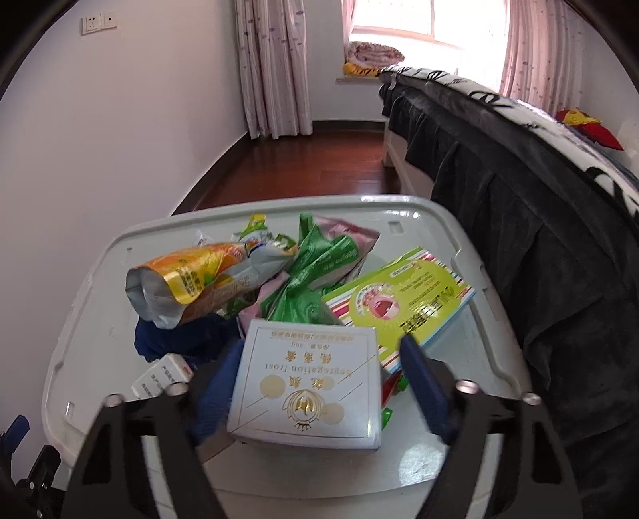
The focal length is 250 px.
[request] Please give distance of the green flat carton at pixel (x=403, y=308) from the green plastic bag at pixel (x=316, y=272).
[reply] 8.5 centimeters.
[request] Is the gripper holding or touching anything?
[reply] The gripper's jaws are open and it doesn't seem to be holding anything.
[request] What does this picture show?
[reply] A gripper reaches toward a pile of snack packets and boxes on a white plastic surface, in a bedroom with a dark-covered bed and a bright curtained window.
